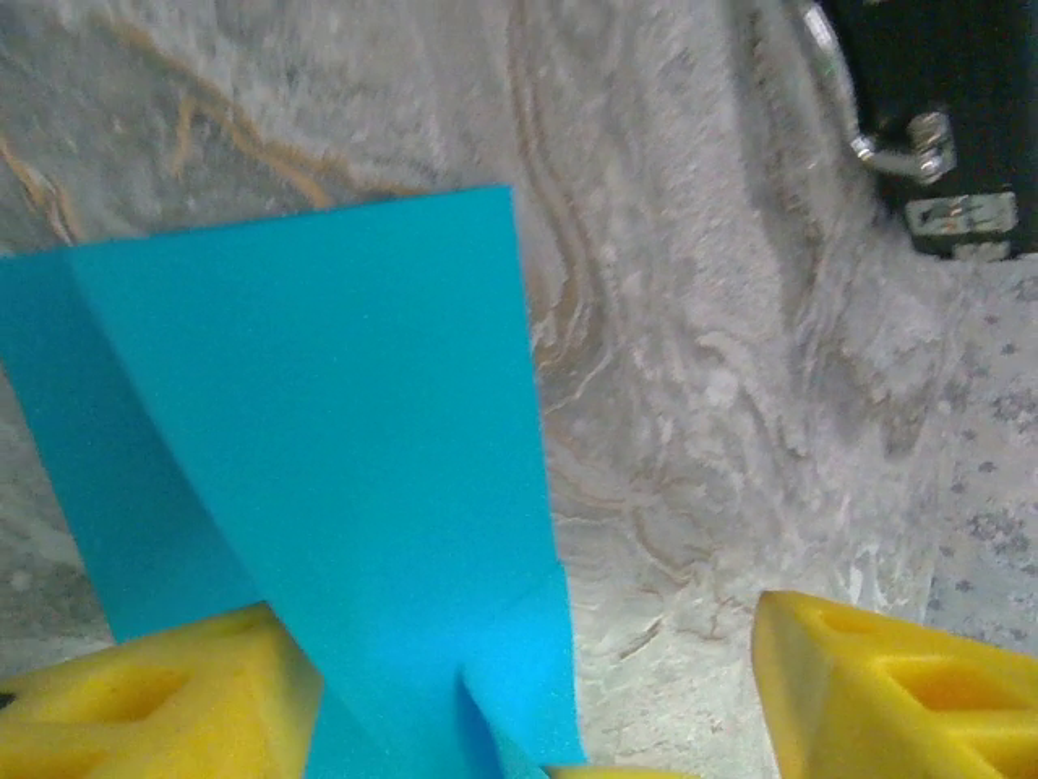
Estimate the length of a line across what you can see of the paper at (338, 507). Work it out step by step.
Physical size ≈ 10.1 cm
Endpoints: (79, 545), (546, 478)
Size in pixels = √((546 - 79)² + (545 - 478)²) = 472 px
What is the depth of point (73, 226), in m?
0.089
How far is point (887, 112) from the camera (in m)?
0.260
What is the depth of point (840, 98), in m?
0.255
